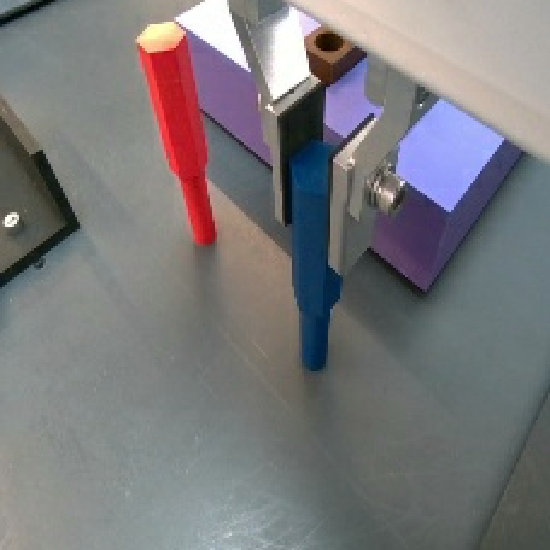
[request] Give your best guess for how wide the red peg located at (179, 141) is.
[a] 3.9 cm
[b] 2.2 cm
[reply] b
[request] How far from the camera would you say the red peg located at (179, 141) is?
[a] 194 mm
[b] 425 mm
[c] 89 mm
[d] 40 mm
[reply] a
